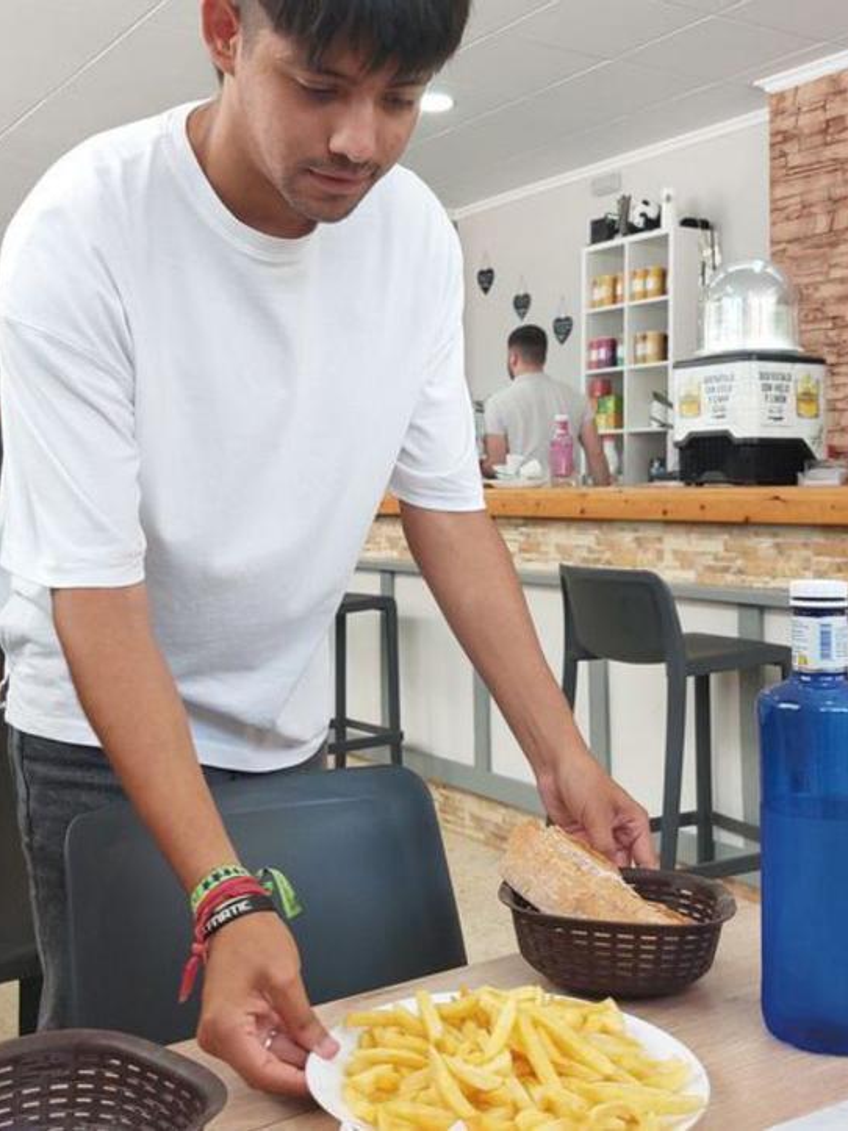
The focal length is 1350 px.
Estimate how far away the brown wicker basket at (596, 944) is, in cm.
91.3
